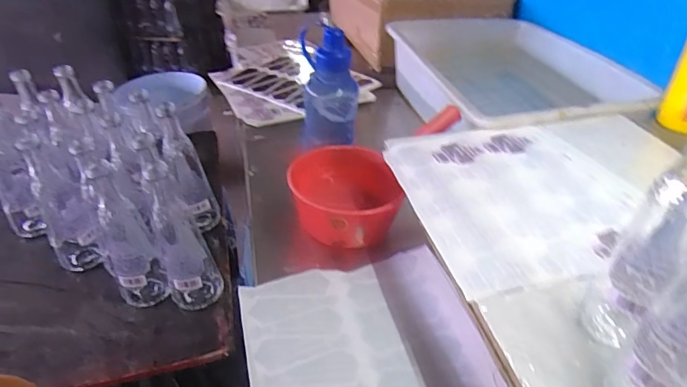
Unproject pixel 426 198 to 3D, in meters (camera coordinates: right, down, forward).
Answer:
(0.103, 0.006, 0.582)

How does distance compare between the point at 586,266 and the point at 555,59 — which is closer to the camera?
the point at 586,266

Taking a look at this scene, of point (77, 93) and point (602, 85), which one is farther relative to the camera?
point (602, 85)

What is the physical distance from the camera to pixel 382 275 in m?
0.641

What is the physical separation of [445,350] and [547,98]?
774 millimetres

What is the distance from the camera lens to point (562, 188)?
603 mm

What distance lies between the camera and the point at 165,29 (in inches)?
89.15

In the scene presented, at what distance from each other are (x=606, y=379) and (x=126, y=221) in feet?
1.809

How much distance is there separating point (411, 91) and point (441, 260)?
0.634 metres

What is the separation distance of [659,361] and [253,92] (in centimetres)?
89.8

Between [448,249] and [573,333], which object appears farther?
[448,249]

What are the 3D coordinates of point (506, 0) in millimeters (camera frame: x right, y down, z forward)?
(415, -492, 1199)

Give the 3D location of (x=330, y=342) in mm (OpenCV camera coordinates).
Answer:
(-15, 170, 535)

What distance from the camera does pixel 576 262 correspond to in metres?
0.488

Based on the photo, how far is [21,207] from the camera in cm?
75.4

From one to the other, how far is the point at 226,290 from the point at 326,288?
15.5cm

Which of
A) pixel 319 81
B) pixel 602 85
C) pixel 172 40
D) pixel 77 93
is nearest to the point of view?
pixel 319 81

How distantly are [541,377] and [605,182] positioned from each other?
340mm

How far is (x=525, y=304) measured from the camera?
44.5 cm

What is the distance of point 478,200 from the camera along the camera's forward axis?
58.0 centimetres

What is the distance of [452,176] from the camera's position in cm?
62.7

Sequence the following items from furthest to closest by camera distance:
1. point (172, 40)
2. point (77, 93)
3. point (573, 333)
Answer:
point (172, 40), point (77, 93), point (573, 333)

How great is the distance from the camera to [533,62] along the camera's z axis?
112.1cm
